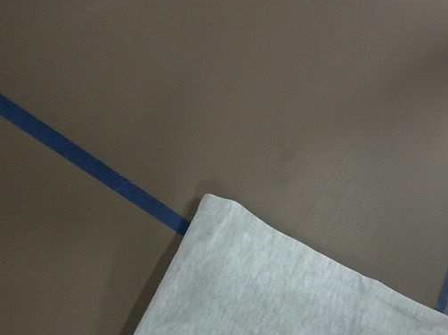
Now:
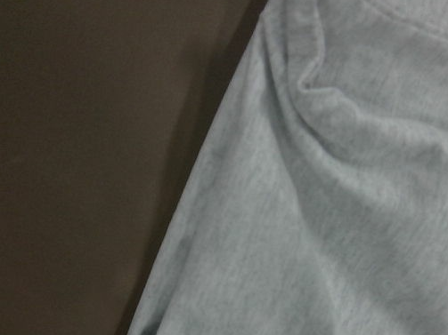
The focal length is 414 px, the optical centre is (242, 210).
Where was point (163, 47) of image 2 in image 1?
[86, 308]
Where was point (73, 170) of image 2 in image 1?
out of view
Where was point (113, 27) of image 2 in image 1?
[49, 298]
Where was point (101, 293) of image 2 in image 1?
out of view
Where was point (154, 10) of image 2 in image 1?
[81, 282]
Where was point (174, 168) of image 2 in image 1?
out of view
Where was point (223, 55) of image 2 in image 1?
[131, 308]
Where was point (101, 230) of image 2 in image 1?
out of view
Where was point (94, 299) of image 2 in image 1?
out of view
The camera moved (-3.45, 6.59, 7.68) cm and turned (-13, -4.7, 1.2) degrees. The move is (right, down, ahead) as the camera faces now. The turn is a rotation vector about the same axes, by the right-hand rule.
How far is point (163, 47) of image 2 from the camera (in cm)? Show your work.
Same point in image 1: (86, 308)
Lens distortion: small
With the camera's turn undone = (86, 308) rotated by (13, 4.7, -1.2) degrees = (128, 214)
Disparity in y = 214 - 47 = 167 px
Pixels from centre = 214 - 210 = 4 px
Depth = (focal length × move down - pixels from centre × move ahead) / disparity = (414 × 6.59 - 4 × 7.68) / 167 = (2728.26 - 30.72) / 167 = 2697.54 / 167 = 16.2 cm
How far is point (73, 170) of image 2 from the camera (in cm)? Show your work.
Same point in image 1: out of view, so can't triangulate
Depth by eye ≈ 15.4 cm
